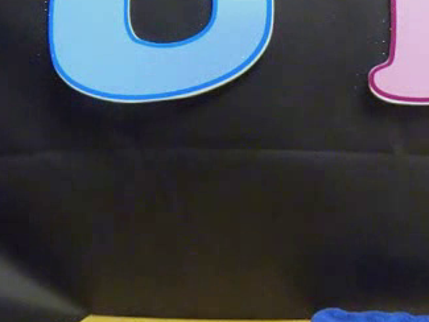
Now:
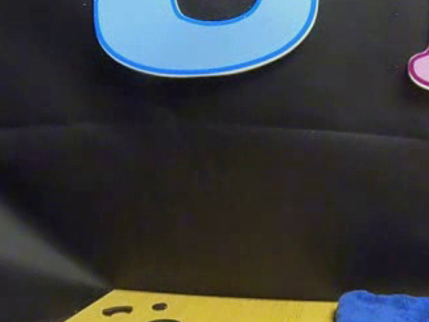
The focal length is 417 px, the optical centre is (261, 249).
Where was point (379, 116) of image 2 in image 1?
[341, 131]
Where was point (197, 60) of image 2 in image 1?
[154, 83]
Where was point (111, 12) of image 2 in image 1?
[66, 37]
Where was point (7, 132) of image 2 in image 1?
out of view
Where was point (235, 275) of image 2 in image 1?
[206, 297]
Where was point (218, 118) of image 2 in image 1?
[178, 141]
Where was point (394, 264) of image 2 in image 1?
[365, 280]
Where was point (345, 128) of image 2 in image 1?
[306, 146]
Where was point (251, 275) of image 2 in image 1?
[222, 296]
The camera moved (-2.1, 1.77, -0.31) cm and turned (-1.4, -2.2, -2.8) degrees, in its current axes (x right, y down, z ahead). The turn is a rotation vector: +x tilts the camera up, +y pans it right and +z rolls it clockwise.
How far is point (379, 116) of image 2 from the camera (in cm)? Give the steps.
In image 1: (341, 131)
Lens distortion: too large to triangulate
Depth by eye ≈ 44.8 cm
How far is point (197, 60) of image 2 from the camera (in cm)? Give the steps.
In image 1: (154, 83)
Lens distortion: too large to triangulate
Depth by eye ≈ 42.0 cm
